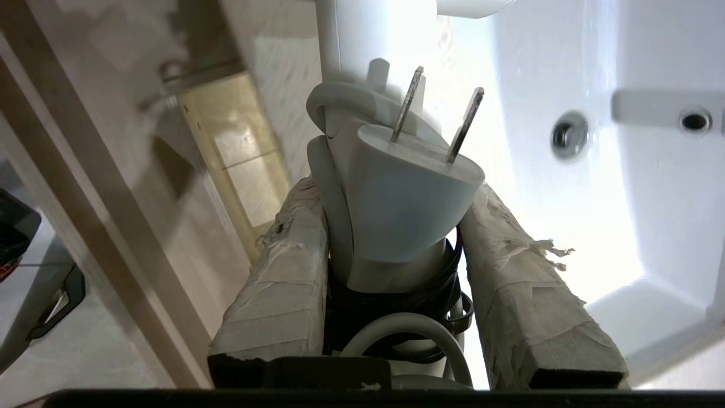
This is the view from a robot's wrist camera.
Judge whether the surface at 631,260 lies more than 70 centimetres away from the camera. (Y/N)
N
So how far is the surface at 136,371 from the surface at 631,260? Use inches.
Looks like 47.9 inches.
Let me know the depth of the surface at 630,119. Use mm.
472 millimetres.
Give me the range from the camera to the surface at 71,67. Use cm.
64.5 centimetres or so.
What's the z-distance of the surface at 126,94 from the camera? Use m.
0.675 metres.
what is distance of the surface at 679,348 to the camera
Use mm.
I'd say 452 millimetres.
